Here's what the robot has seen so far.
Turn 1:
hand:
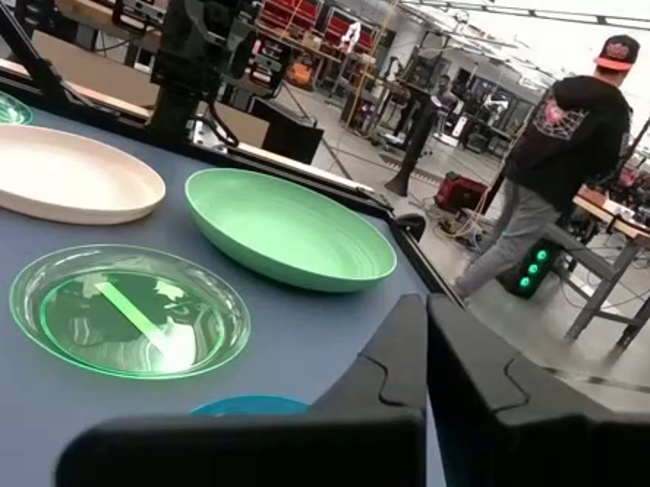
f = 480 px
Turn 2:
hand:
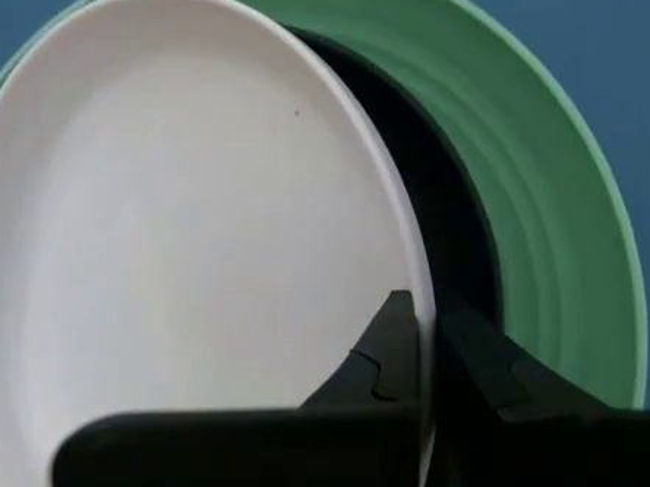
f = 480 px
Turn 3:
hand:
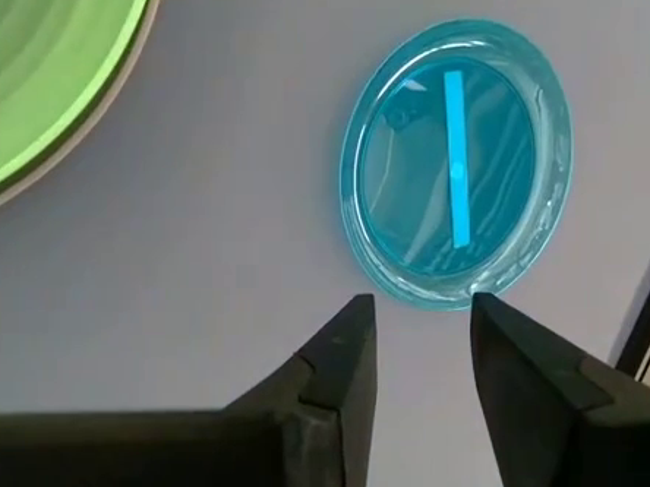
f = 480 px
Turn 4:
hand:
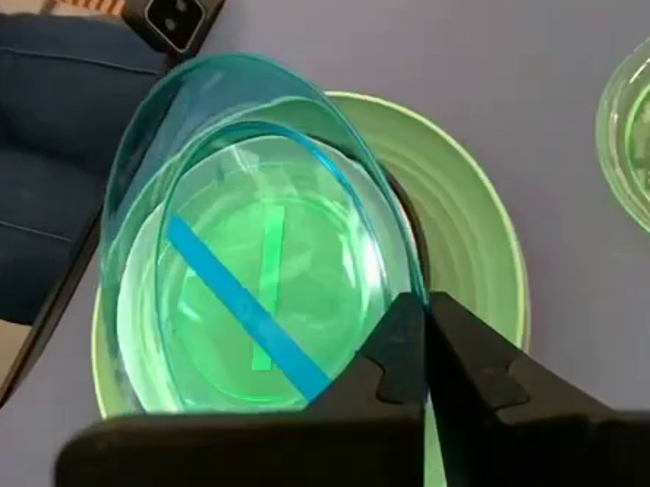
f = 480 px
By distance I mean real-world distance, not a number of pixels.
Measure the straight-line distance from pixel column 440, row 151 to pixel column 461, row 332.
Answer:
196 mm.
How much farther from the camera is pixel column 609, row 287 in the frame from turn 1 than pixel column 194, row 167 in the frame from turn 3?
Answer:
2733 mm.
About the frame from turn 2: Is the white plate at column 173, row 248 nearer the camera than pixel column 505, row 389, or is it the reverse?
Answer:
Pixel column 505, row 389.
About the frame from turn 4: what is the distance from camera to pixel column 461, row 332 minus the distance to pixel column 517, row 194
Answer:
-186 mm.
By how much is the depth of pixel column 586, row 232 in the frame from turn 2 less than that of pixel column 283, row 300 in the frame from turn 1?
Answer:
319 mm.
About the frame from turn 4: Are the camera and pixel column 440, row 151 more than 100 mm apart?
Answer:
Yes.
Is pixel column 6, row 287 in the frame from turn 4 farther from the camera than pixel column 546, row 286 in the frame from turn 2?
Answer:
Yes.
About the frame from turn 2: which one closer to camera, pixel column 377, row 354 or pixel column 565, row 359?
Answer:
Pixel column 377, row 354.
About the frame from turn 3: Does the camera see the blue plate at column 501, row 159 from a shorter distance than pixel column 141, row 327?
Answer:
No.
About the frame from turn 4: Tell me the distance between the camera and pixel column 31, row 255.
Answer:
535 mm.
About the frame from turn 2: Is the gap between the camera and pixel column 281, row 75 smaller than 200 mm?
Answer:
Yes.
